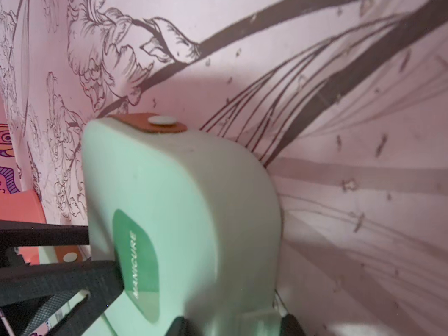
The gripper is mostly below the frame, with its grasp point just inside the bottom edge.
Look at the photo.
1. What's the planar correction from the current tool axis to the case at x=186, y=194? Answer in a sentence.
The sideways and vertical offset from the gripper's axis to the case at x=186, y=194 is 15 millimeters to the left and 45 millimeters up.
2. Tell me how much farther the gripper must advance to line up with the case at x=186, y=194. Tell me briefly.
Close to 9 millimeters.
